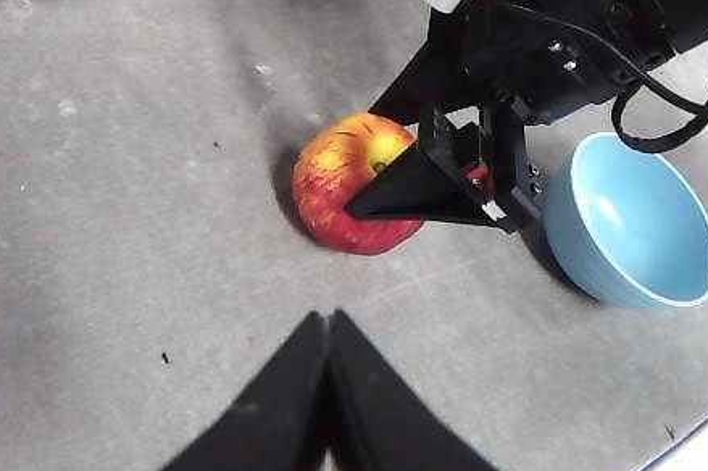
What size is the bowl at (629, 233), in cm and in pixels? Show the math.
Physical size ~ 11.4 cm
Edges: (565, 165), (702, 302)
Apparent size = sqrt((702 - 565)**2 + (302 - 165)**2) = 194 px
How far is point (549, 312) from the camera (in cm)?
46.4
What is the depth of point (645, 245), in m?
0.513
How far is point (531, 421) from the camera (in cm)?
41.4
